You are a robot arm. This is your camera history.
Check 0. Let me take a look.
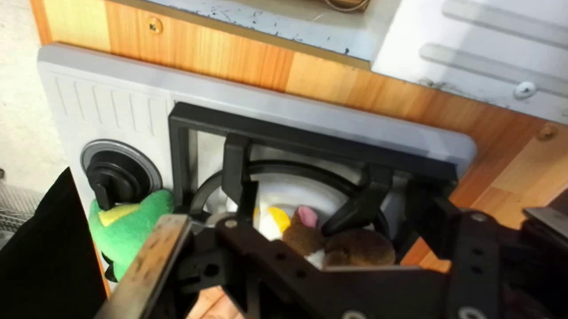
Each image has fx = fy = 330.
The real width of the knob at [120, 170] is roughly 3 cm.
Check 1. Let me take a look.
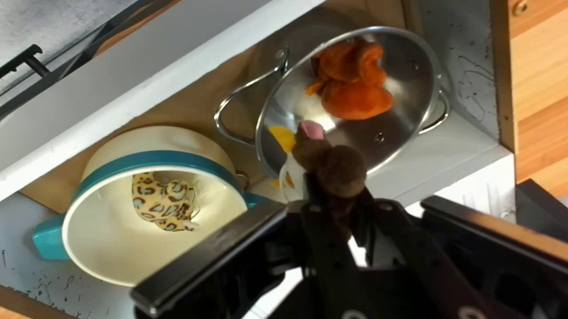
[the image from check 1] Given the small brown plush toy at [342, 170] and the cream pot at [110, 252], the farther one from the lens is the cream pot.
